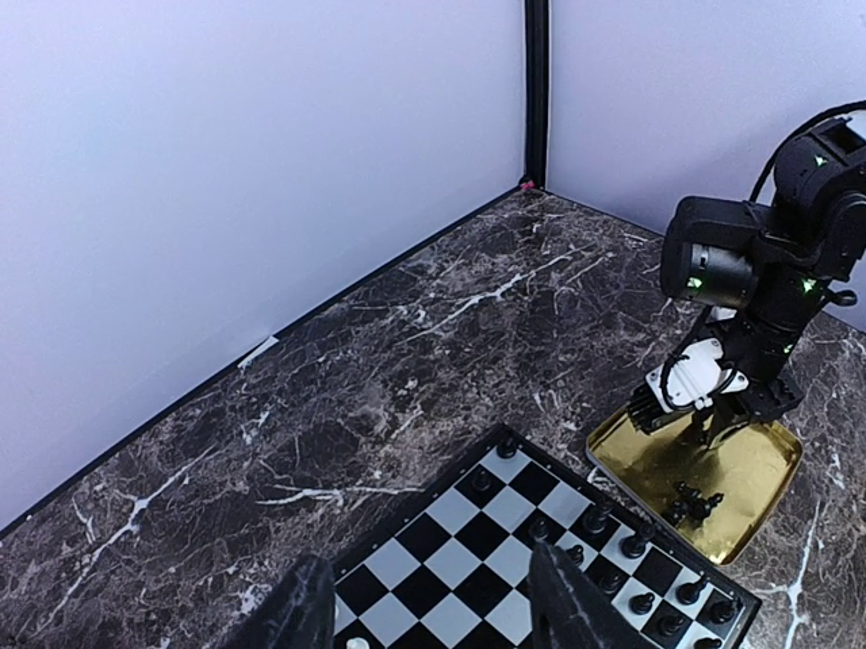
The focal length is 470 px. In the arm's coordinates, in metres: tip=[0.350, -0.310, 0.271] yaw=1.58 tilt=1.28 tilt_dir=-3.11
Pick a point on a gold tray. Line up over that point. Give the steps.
Gold tray: pixel (753, 467)
Going straight down, the gripper lands: below the picture
Error right in the picture ≈ 0.288 m
Error up in the picture ≈ 0.142 m
Picture right, in the arm's axes = (cos(yaw), sin(yaw)) = (cos(1.58), sin(1.58)) = (-0.009, 1.000)
Picture up, in the arm's axes = (-sin(yaw), cos(yaw)) = (-1.000, -0.009)
Move = error right × picture right + error up × picture up = 0.288 × (-0.009, 1.000) + 0.142 × (-1.000, -0.009) = (-0.145, 0.287) m
Goal = tip + move = (0.350, -0.310) + (-0.145, 0.287) = (0.205, -0.023) m
Length of the move = √((-0.145)² + 0.287²) = 0.322 m
Already lined up (within 0.02 m)? 0.322 ≥ 0.02, so no
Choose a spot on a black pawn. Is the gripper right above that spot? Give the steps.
Black pawn: pixel (642, 602)
Going straight down, the gripper lands: below the picture
Error right in the picture ≈ 0.134 m
Error up in the picture ≈ 0.039 m
Picture right, in the arm's axes = (cos(yaw), sin(yaw)) = (cos(1.58), sin(1.58)) = (-0.009, 1.000)
Picture up, in the arm's axes = (-sin(yaw), cos(yaw)) = (-1.000, -0.009)
Move = error right × picture right + error up × picture up = 0.134 × (-0.009, 1.000) + 0.039 × (-1.000, -0.009) = (-0.040, 0.134) m
Goal = tip + move = (0.350, -0.310) + (-0.040, 0.134) = (0.310, -0.176) m
Length of the move = √((-0.040)² + 0.134²) = 0.140 m
Lined up (within 0.02 m)? 0.140 ≥ 0.02, so no
